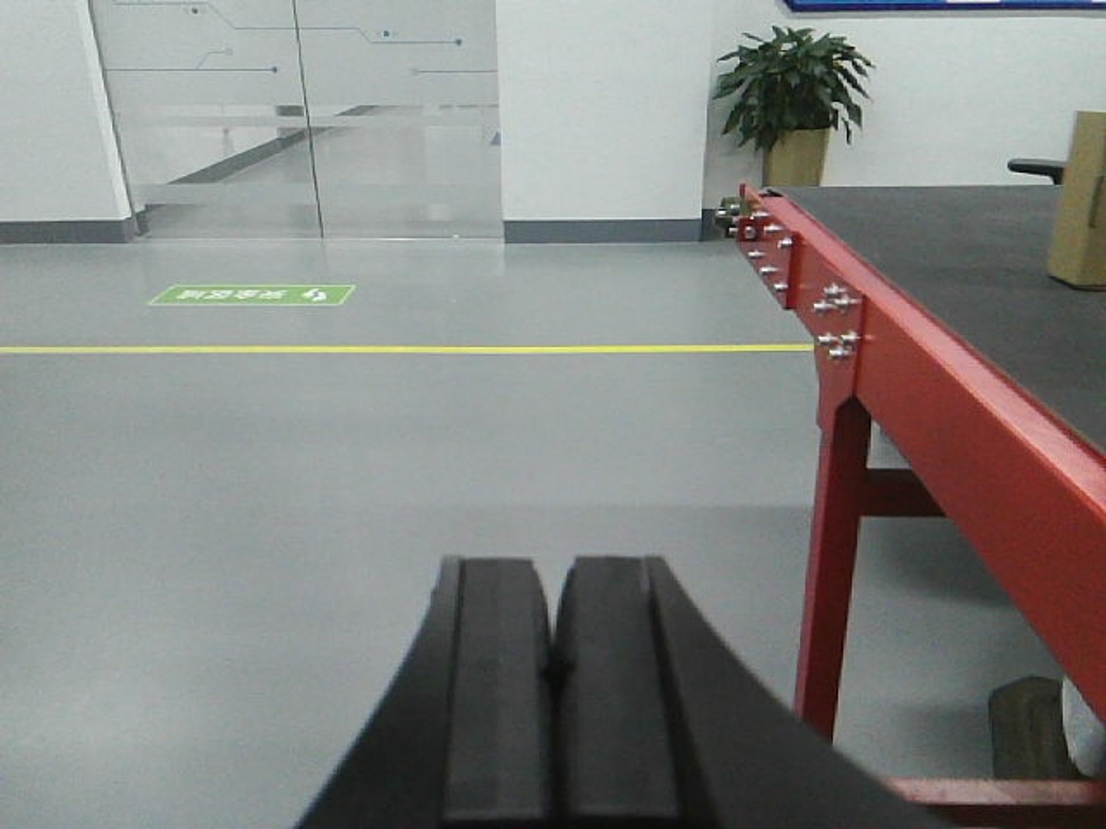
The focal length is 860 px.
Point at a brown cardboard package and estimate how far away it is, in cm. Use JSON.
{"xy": [1079, 197], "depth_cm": 85.5}
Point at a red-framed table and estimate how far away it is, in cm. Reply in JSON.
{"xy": [901, 346], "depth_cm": 74.1}
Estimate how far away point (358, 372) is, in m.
2.624
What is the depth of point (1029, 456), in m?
0.513
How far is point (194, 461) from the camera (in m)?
2.101
